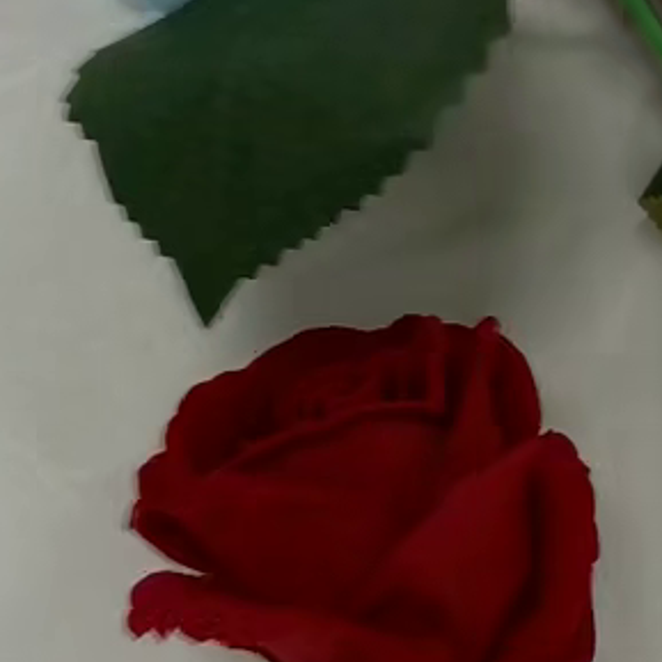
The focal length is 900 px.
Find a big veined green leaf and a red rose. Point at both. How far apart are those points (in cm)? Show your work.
Big veined green leaf: pixel (257, 115), depth: about 13.9 cm
Red rose: pixel (434, 585), depth: about 14.0 cm
Difference in the image plane: about 7.8 cm
Depth difference = 14.0 - 13.9 = 0.1 cm
Straight-line distance = sqrt(difference in the image plane^2 + depth difference^2) = sqrt(7.8^2 + 0.1^2) = 7.8 cm
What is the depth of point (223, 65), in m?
0.141
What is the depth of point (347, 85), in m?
0.135
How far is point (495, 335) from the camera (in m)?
0.164
